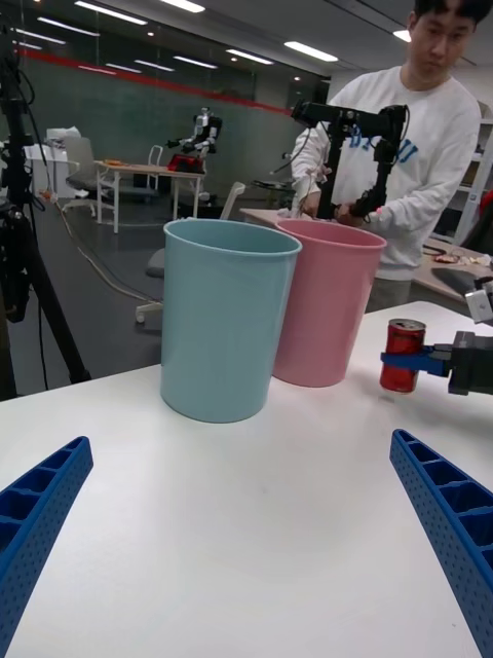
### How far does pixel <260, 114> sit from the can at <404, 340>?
5845 mm.

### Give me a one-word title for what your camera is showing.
Robotics

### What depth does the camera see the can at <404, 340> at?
519 mm.

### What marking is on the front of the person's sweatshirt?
Blue lettering

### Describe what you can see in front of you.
Two bins, one pale blue-green and one pink, stand on a white table while a robot gripper on the right holds a red can and a person in a white sweatshirt stands behind them in an office-like room.

